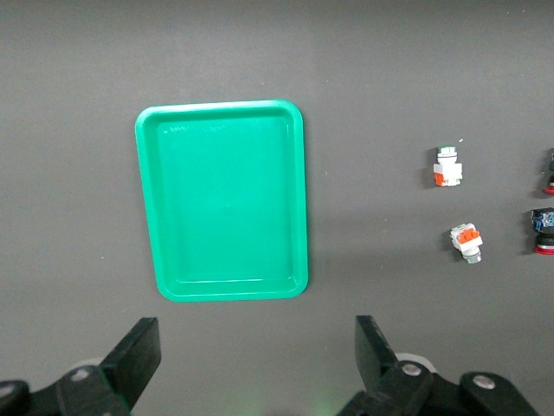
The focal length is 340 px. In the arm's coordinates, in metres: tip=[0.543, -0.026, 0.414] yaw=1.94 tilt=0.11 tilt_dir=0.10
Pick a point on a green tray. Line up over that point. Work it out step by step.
Green tray: at (222, 200)
Going straight down, the gripper lands at: (280, 201)
Error right in the picture ≈ -0.101 m
Error up in the picture ≈ 0.003 m
Picture right, in the arm's axes = (cos(yaw), sin(yaw)) = (cos(1.94), sin(1.94)) = (-0.361, 0.933)
Picture up, in the arm's axes = (-sin(yaw), cos(yaw)) = (-0.933, -0.361)
Move = error right × picture right + error up × picture up = -0.101 × (-0.361, 0.933) + 0.003 × (-0.933, -0.361) = (0.034, -0.095) m
Target = tip + move = (0.543, -0.026) + (0.034, -0.095) = (0.577, -0.121) m
Length of the move = √(0.034² + (-0.095)²) = 0.101 m
Lined up before moving (within 0.02 m)? 0.101 ≥ 0.02, so no
